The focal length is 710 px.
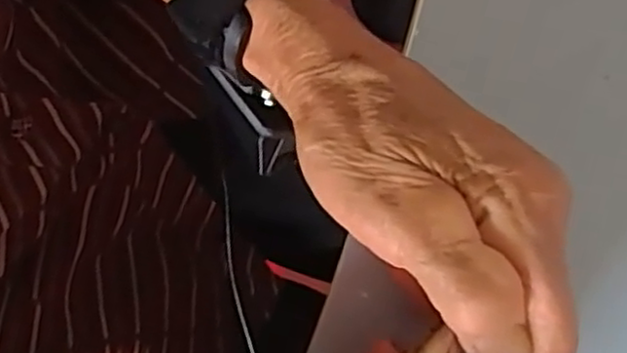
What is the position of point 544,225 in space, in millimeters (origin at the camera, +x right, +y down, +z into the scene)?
(61, 13, 192)

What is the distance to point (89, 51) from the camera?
0.365 m

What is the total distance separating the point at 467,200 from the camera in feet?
0.634

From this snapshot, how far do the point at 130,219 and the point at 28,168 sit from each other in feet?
0.323

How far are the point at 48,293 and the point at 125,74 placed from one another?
0.123 metres

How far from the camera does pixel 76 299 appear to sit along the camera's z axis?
15.80 inches

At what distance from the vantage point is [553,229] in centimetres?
19.3

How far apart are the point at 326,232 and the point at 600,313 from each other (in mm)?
219

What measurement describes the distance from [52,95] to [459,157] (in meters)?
0.216

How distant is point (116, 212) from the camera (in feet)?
1.323

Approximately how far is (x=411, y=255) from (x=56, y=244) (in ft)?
0.804

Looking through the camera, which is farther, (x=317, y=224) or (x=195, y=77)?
(x=317, y=224)

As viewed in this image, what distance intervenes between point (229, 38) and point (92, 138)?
5.09 inches

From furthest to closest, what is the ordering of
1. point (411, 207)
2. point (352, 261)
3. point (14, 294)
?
point (14, 294), point (352, 261), point (411, 207)

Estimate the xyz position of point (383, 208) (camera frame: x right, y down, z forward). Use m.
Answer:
(0.018, 0.008, 0.191)

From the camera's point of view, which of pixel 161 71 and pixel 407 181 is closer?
pixel 407 181

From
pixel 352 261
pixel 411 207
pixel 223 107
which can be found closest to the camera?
pixel 411 207

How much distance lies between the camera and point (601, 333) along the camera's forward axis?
0.259 meters

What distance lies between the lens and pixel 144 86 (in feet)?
1.256

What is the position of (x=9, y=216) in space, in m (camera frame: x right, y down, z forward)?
(-0.139, 0.018, 0.319)

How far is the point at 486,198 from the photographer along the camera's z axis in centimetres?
19.2

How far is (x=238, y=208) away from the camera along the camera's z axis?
44.1 cm

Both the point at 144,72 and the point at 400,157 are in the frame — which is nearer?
the point at 400,157
